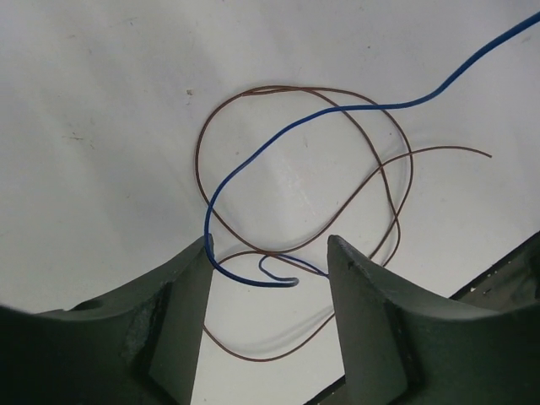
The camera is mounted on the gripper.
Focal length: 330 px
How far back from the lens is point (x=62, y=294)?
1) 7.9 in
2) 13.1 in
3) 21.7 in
1)
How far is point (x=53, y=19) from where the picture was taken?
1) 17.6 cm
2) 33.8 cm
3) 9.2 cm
1)
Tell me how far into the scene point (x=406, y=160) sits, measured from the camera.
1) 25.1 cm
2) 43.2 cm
1)
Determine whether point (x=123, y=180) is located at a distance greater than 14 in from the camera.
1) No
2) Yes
1)
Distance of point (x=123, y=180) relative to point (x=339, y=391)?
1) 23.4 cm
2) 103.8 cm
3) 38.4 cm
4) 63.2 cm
1)
